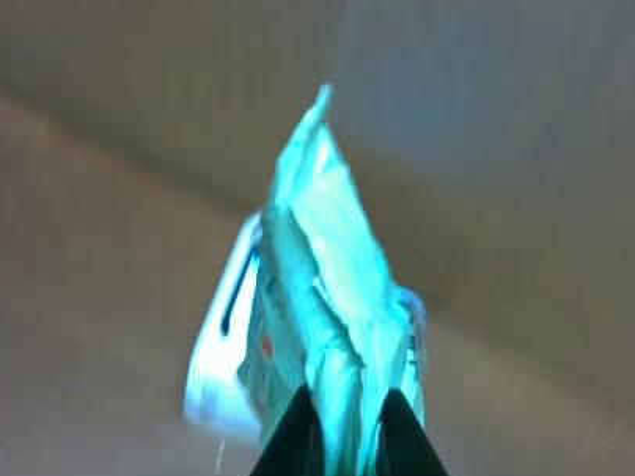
Operator: What depth does the camera see the point at (43, 69) at in cm? Format: JSON
Robot: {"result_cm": 48.8}
Operator: The point at (535, 164): less than 10 cm from camera? Format: JSON
Robot: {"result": false}
Operator: am i right that the point at (121, 11) is further from camera than the point at (506, 128)
Format: JSON
Robot: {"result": true}
Operator: How far apart, point to point, are the point at (506, 128) and the point at (43, 69) in cm? Format: JSON
Robot: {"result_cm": 42.3}
Operator: Which of these two is further from the camera: the point at (0, 66), the point at (579, 195)? Format: JSON
Robot: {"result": "point at (0, 66)"}
Operator: Could you estimate how far the point at (165, 159) is from the camera in cm? Format: JSON
Robot: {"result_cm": 47.3}
Operator: So how far is the point at (165, 159) from the point at (579, 195) in cm? Format: JSON
Robot: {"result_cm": 34.7}
Operator: How far do you reckon the point at (535, 164) is from the point at (0, 66) in cm? Format: JSON
Robot: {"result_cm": 49.7}
